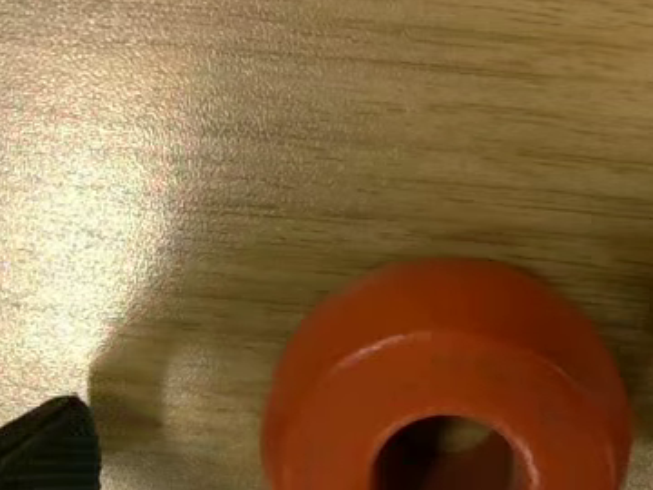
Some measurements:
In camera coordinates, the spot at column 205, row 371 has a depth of 0.099 m.
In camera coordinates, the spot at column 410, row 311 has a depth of 0.080 m.
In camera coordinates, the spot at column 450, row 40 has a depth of 0.081 m.
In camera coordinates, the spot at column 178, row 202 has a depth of 0.092 m.
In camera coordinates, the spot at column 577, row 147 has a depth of 0.083 m.
